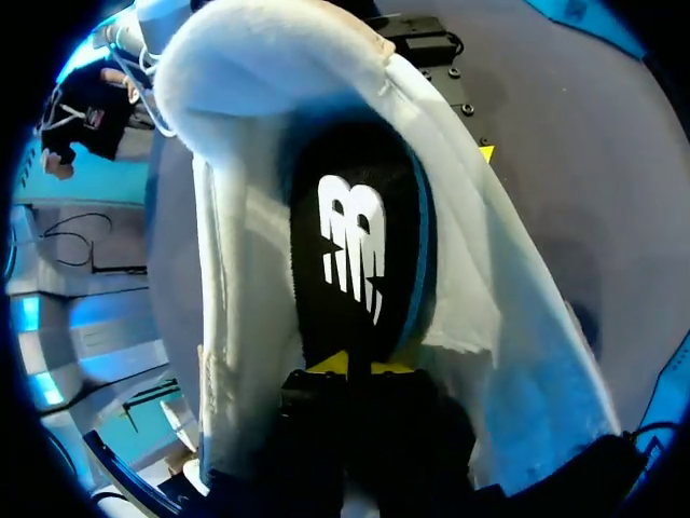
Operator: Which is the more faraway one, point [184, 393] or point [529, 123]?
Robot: I'd go with point [184, 393].
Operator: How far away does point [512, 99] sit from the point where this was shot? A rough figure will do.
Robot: About 95 millimeters.
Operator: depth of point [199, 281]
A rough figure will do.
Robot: The camera is 185 millimeters from point [199, 281].
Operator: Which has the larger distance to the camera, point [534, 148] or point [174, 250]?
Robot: Point [174, 250], it's more distant.
